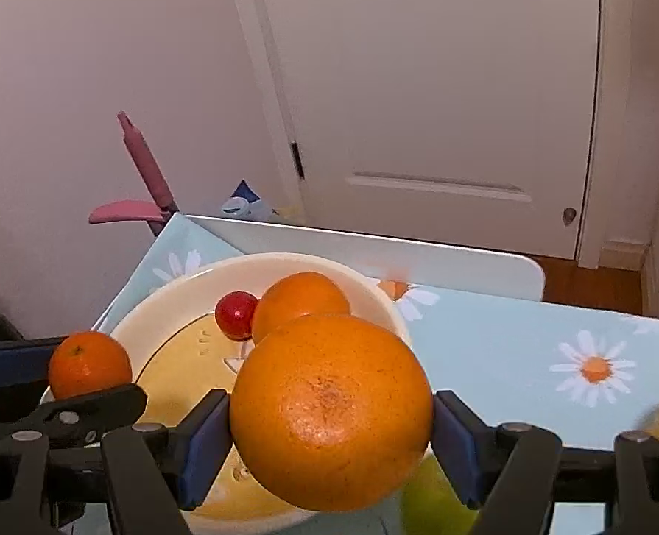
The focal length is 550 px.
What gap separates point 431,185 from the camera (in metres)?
1.401

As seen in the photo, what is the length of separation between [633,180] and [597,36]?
1.220 feet

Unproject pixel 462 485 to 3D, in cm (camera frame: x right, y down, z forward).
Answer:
(2.7, 4.5, 10.5)

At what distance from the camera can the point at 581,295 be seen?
1.318 meters

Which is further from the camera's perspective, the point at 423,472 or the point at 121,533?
the point at 423,472

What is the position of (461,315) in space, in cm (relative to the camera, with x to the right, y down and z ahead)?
(8.7, 3.1, 35.4)

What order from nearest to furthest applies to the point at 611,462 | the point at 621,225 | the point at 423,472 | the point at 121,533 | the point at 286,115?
the point at 121,533
the point at 611,462
the point at 423,472
the point at 621,225
the point at 286,115

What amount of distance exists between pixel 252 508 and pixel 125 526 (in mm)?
230

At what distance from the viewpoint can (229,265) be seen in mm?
380

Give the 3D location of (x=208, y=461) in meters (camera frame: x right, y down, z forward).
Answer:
(-0.025, 0.041, 0.109)

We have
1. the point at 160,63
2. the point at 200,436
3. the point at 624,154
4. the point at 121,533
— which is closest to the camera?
the point at 121,533

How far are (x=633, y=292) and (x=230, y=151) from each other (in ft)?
3.582

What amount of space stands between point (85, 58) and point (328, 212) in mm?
892

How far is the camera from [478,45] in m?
1.085

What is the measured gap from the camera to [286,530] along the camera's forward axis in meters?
0.268

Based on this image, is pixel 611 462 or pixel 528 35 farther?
pixel 528 35

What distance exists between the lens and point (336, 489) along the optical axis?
11.6 centimetres

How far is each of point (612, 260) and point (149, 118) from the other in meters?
1.185

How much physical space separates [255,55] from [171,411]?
114.9 centimetres

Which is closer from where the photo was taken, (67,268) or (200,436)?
(200,436)

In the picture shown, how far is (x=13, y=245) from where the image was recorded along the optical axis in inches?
30.14

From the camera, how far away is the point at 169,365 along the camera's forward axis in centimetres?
35.6

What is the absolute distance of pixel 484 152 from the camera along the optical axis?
1.271 metres
